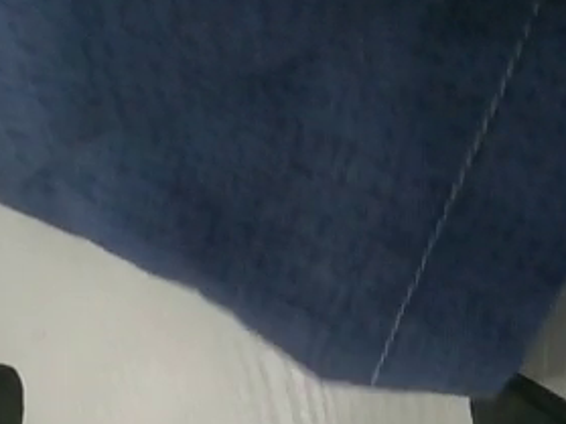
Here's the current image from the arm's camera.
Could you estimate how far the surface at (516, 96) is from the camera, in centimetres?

10.9 cm

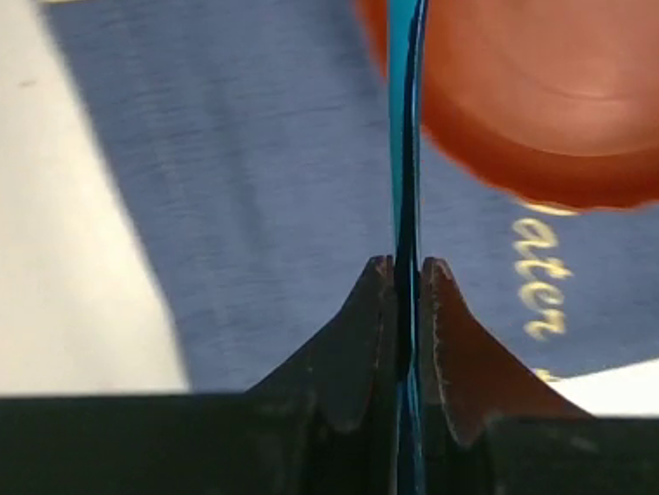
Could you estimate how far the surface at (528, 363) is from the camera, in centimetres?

27.7 cm

